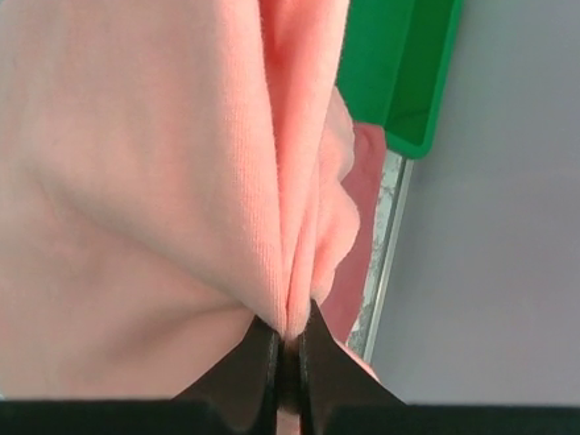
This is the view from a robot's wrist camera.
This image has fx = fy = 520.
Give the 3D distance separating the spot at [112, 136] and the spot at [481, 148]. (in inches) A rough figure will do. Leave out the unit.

17

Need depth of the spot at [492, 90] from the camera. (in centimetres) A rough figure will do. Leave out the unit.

52

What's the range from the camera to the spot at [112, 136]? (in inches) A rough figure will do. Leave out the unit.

6

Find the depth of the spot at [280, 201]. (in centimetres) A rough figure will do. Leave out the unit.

12

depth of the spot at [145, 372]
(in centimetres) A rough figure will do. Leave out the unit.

16

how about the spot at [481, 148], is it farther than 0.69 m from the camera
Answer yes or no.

No

